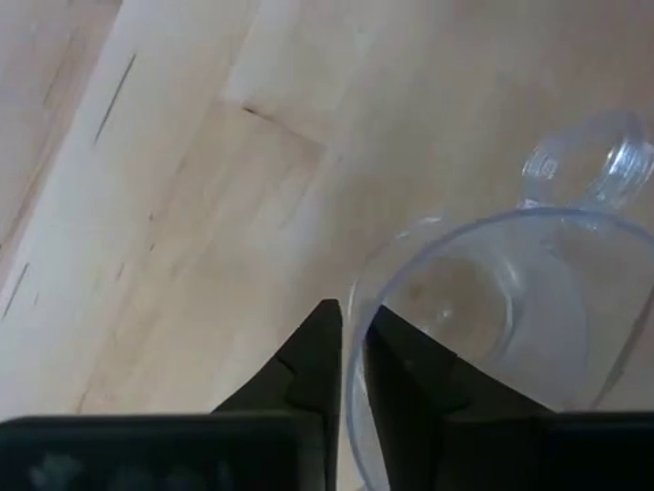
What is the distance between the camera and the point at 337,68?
162mm

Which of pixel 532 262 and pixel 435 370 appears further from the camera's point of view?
pixel 532 262

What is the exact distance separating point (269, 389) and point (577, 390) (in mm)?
152

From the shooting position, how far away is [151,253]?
168mm

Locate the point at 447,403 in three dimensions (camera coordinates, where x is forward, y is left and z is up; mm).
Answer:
(63, -17, -22)

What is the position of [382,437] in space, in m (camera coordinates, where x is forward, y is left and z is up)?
(0.090, -0.011, -0.039)

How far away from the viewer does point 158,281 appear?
0.169 m

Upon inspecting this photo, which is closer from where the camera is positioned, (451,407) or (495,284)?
(451,407)

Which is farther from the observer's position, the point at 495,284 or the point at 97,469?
the point at 495,284

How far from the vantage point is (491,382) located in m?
0.070

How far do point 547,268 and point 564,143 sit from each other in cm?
4.6

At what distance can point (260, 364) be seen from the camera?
17.1 cm

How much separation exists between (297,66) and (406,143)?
49 millimetres

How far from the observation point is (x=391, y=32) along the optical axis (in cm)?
16.1

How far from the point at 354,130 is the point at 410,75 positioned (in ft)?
0.092

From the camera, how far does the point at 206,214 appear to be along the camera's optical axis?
0.167 m

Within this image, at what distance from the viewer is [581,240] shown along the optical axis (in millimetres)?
165
